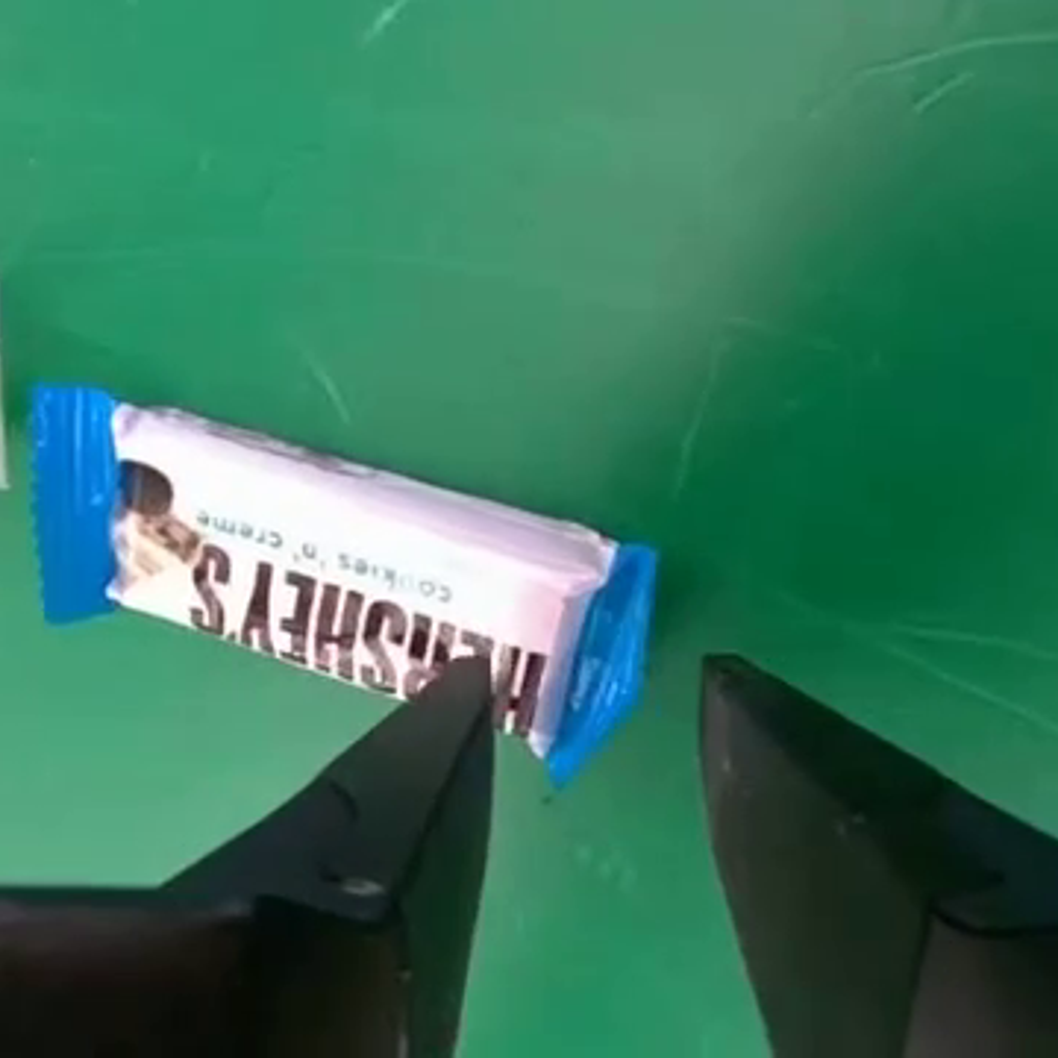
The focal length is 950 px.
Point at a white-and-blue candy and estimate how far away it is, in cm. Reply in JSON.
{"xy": [336, 577], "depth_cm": 12.5}
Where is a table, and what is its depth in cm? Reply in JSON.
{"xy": [997, 354], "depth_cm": 9.9}
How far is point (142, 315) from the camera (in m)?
0.132
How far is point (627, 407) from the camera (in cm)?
11.3
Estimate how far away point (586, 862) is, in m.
0.131
